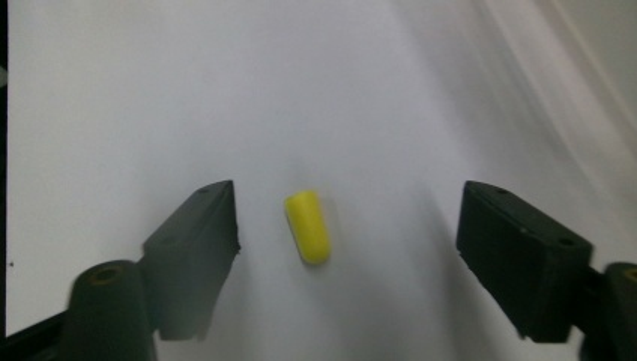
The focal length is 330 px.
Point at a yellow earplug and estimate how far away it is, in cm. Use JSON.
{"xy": [308, 226], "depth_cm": 11.6}
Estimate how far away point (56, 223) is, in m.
0.136
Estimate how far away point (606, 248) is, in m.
0.111
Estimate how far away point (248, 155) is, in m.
0.136
